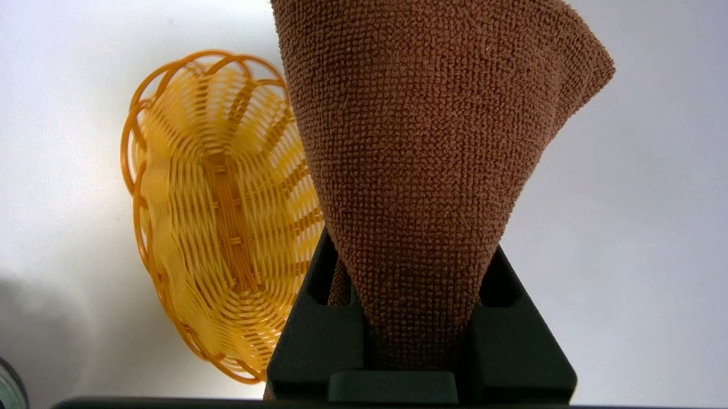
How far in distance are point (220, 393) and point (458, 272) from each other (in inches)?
8.05

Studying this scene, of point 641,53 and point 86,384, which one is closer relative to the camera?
point 86,384

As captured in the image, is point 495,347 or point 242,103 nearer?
point 495,347

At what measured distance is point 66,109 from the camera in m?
0.198

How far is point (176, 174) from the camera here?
0.202 meters

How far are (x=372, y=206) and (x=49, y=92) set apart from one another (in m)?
0.218

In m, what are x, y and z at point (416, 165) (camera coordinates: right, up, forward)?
(0.009, 0.008, 0.070)

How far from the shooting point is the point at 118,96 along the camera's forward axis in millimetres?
215

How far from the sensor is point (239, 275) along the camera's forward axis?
212mm

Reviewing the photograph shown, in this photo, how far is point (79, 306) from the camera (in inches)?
7.33

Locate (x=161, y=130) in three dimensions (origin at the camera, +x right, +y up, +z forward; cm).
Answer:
(-11.0, 4.1, 19.6)

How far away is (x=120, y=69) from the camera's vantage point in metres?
0.218

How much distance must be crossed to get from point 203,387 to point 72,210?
0.121 metres

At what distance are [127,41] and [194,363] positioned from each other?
19.8 cm

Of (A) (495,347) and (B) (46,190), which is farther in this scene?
(B) (46,190)

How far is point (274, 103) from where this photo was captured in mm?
225

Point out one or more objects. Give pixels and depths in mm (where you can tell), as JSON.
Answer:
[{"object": "yellow basket", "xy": [222, 211], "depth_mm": 213}, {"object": "towel", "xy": [421, 142]}]

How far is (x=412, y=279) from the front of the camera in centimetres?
7.3
